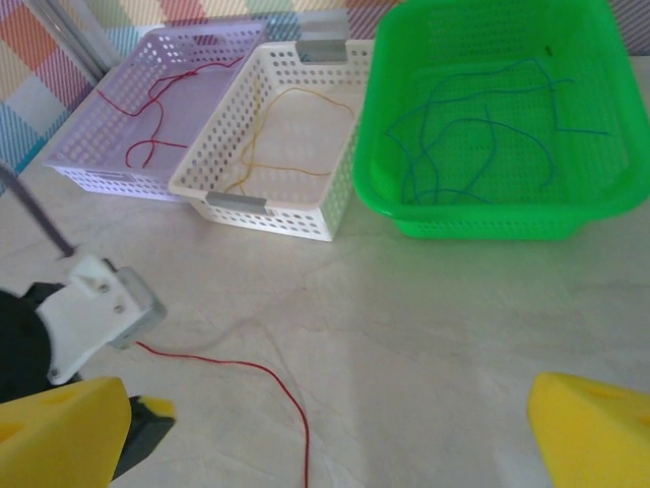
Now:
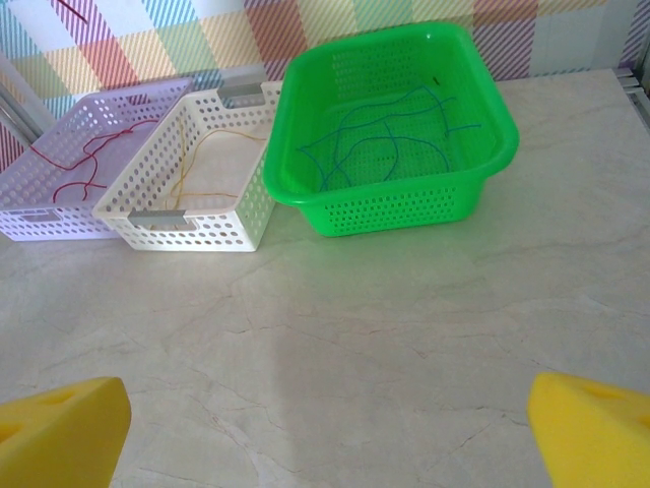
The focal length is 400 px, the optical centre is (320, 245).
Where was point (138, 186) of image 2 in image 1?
[211, 153]
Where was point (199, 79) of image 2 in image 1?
[272, 22]
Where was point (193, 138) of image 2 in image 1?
[264, 94]
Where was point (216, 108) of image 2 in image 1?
[292, 62]
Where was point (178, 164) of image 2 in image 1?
[249, 124]
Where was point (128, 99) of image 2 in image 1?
[194, 38]
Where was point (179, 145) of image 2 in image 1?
[251, 104]
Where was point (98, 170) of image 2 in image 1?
[163, 118]
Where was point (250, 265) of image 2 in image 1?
[326, 257]
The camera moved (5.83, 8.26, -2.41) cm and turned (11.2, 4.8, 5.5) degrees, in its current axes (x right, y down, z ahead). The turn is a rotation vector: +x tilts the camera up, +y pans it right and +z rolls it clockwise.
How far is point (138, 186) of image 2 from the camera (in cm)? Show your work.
Same point in image 1: (211, 153)
Lens distortion: small
Corrected for the turn = (211, 153) rotated by (-11.2, -4.8, -5.5) degrees = (172, 244)
Disparity in y = 244 − 186 = 58 px
Pixels from centre = 244 − 245 = -1 px
Depth = (focal length × move down − pixels from centre × move ahead) ÷ disparity = (400 × 8.26 − (-1) × (-2.41)) ÷ 58 = (3304 − 2.41) ÷ 58 = 3301.59 ÷ 58 = 56.9 cm
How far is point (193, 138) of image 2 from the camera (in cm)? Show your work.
Same point in image 1: (264, 94)
Lens distortion: small
Corrected for the turn = (264, 94) rotated by (-11.2, -4.8, -5.5) degrees = (223, 184)
Disparity in y = 184 − 138 = 46 px
Pixels from centre = 184 − 245 = -61 px
Depth = (focal length × move down − pixels from centre × move ahead) ÷ disparity = (400 × 8.26 − (-61) × (-2.41)) ÷ 46 = (3304 − 147.01) ÷ 46 = 3156.99 ÷ 46 = 68.6 cm
